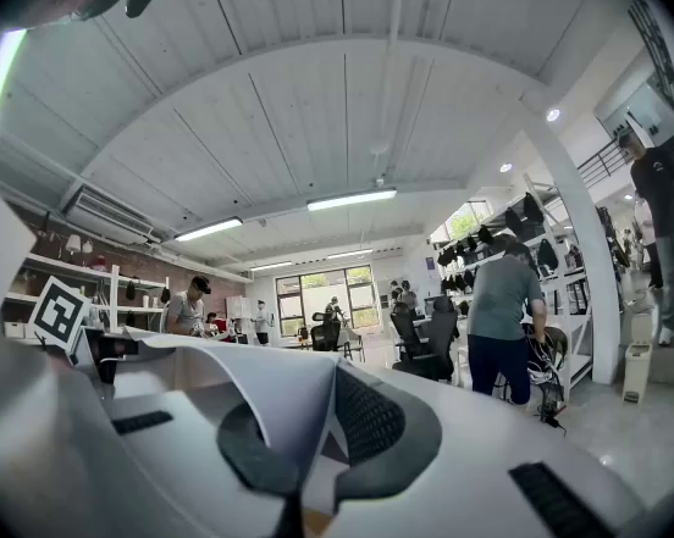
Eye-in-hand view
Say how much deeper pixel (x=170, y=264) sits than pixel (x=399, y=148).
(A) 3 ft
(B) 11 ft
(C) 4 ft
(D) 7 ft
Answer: C
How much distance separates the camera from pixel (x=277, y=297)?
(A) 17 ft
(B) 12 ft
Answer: A
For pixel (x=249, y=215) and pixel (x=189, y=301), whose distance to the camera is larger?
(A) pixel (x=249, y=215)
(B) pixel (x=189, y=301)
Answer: A
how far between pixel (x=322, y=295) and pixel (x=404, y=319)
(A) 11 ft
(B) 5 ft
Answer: A
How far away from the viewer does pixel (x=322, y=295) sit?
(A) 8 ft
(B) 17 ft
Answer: B
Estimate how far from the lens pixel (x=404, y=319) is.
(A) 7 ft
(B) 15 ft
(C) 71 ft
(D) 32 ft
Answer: A
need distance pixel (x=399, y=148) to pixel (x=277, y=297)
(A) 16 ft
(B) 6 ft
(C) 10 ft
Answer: A
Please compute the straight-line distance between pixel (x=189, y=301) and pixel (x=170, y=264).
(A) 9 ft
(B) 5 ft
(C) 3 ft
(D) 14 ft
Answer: A
